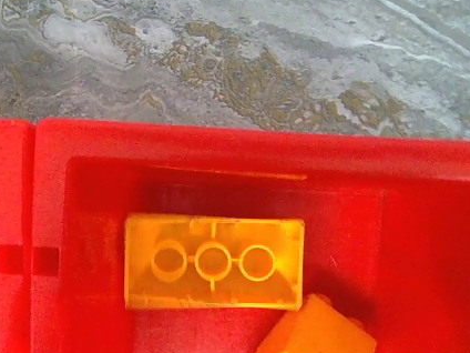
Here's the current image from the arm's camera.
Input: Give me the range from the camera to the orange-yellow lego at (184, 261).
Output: 14.5 centimetres
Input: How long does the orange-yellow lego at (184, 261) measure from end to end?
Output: 6.0 centimetres
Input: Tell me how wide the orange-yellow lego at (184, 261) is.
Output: 2.9 centimetres
